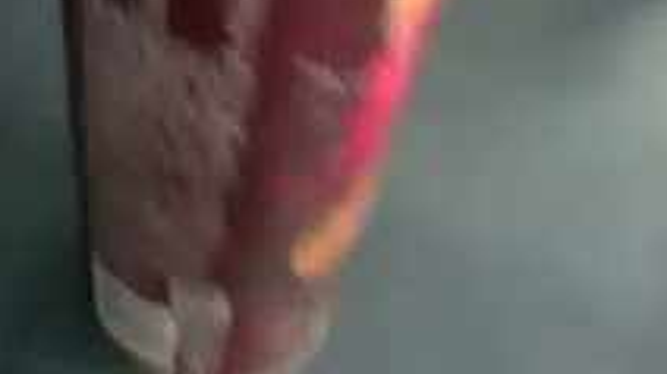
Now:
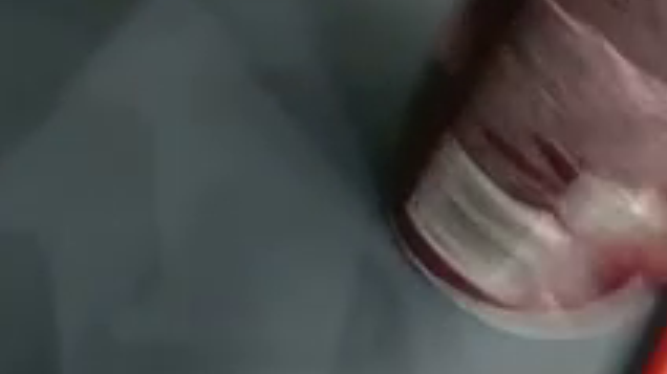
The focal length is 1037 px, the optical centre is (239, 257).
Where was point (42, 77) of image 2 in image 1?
out of view
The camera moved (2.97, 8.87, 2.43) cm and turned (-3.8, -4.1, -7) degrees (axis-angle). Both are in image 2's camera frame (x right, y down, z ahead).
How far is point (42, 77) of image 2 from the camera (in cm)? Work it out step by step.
In image 1: out of view, so can't triangulate
Depth ≈ 23.7 cm
